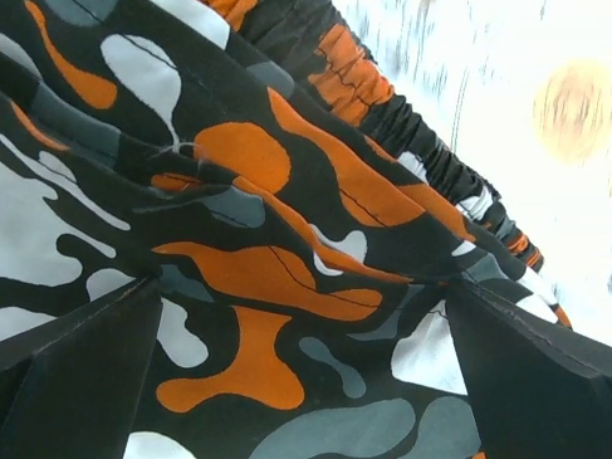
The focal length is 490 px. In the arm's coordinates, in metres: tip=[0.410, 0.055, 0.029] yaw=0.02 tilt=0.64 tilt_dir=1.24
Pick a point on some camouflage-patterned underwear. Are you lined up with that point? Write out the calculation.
Camouflage-patterned underwear: at (230, 303)
Going straight down, the gripper lands at: (302, 290)
Gap right in the picture ≈ -0.023 m
Gap up in the picture ≈ 0.001 m
Picture right, in the arm's axes = (cos(yaw), sin(yaw)) = (cos(0.02), sin(0.02)) = (1.000, 0.020)
Picture up, in the arm's axes = (-sin(yaw), cos(yaw)) = (-0.020, 1.000)
Move = gap right × picture right + gap up × picture up = -0.023 × (1.000, 0.020) + 0.001 × (-0.020, 1.000) = (-0.023, 0.001) m
Target = tip + move = (0.410, 0.055) + (-0.023, 0.001) = (0.387, 0.056) m
Distance to move = √((-0.023)² + 0.001²) = 0.023 m
Lined up (within 0.02 m)? 0.023 ≥ 0.02, so no
